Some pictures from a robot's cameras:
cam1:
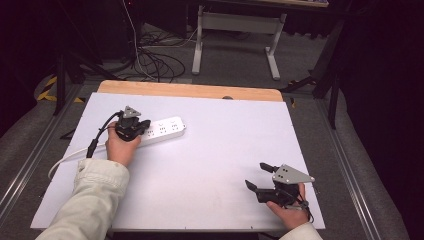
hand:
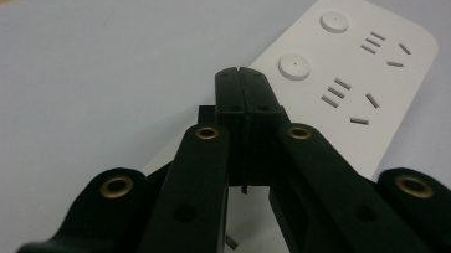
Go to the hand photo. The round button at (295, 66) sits 13 centimeters from the camera.
